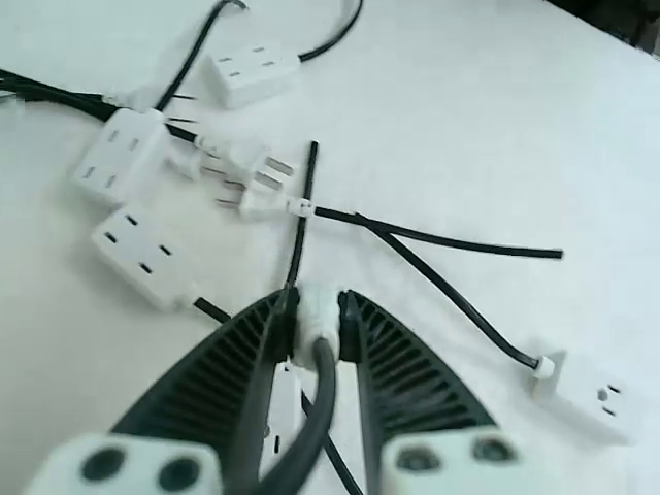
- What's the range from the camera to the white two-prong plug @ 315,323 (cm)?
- Close to 12.4 centimeters.
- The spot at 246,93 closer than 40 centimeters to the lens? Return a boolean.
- true
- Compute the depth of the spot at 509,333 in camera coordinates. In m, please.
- It's roughly 0.255 meters from the lens.
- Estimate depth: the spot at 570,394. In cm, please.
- 22.5 centimeters.
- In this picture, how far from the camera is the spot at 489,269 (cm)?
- Somewhere near 27.0 centimeters.
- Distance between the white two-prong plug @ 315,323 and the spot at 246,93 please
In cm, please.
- It comes to 20.2 centimeters.
